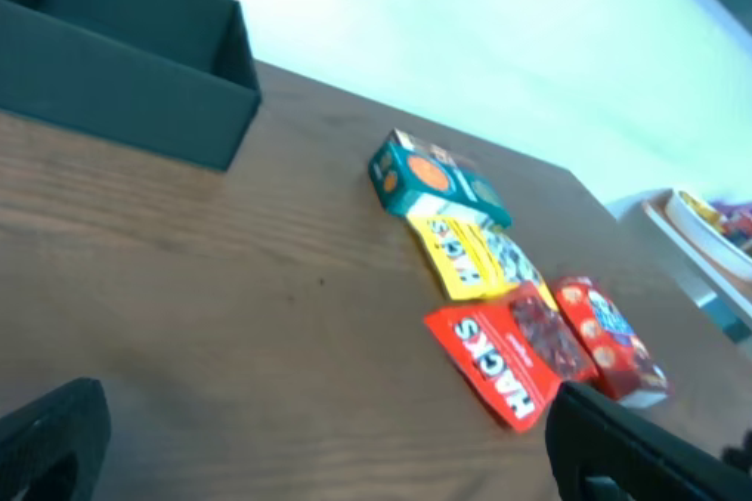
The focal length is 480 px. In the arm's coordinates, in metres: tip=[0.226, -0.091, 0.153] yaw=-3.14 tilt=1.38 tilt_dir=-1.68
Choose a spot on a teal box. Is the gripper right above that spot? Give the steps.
Teal box: at (427, 181)
Going straight down, the gripper lands: below the picture
Error right in the picture ≈ 0.189 m
Error up in the picture ≈ 0.386 m
Picture right, in the arm's axes = (cos(yaw), sin(yaw)) = (cos(-3.14), sin(-3.14)) = (-1.000, -0.002)
Picture up, in the arm's axes = (-sin(yaw), cos(yaw)) = (0.002, -1.000)
Move = error right × picture right + error up × picture up = 0.189 × (-1.000, -0.002) + 0.386 × (0.002, -1.000) = (-0.188, -0.386) m
Target = tip + move = (0.226, -0.091) + (-0.188, -0.386) = (0.038, -0.477) m
Length of the move = √((-0.188)² + (-0.386)²) = 0.429 m
Lined up (within 0.02 m)? 0.429 ≥ 0.02, so no
